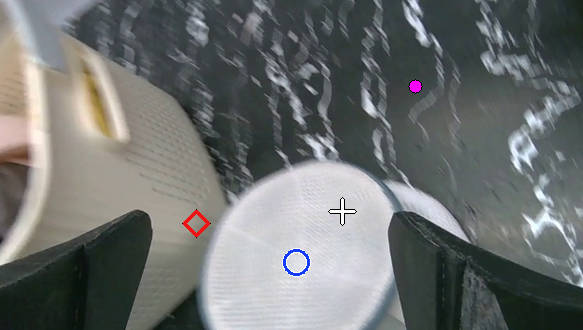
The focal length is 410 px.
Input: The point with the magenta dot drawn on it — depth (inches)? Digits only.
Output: 13.2
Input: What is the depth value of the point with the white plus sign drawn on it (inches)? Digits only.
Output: 12.0
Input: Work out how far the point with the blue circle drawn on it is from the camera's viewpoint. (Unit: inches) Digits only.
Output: 11.7
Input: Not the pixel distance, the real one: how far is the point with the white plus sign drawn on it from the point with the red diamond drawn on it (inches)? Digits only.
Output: 4.9
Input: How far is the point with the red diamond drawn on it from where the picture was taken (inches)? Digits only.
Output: 13.4
